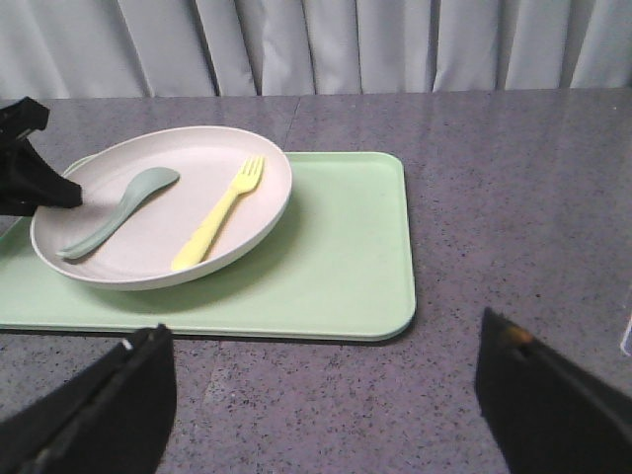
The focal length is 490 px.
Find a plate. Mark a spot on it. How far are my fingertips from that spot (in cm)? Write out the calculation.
Where the fingertips would meet: at (325, 359), depth ≈ 11.7 cm
Plate: at (207, 155), depth ≈ 53.0 cm
Ahead = object depth - fingertip depth = 53.0 - 11.7 = 41.3 cm
Right of the fingertips ≈ -11.7 cm
Down from the fingertips ≈ -10.8 cm
Distance = √(ahead² + right² + down²) = √(41.3² + (-11.7)² + (-10.8)²) = 44.3 cm
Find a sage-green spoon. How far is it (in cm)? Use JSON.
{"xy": [150, 180], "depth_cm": 51.3}
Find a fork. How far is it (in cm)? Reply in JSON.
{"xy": [247, 178], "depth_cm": 50.9}
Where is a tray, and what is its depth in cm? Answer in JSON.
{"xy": [330, 274], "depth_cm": 40.1}
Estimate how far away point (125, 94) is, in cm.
76.3
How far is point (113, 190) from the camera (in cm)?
49.6
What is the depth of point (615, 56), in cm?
64.8
